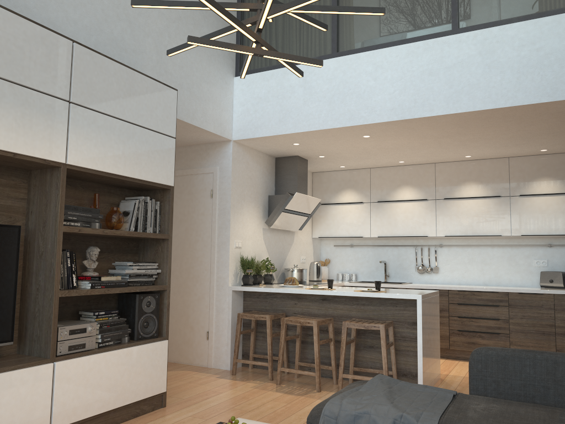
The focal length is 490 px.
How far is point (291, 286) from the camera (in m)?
5.168
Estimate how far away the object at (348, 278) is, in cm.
695.6
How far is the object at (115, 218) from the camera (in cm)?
352.0
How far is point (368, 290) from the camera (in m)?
4.519
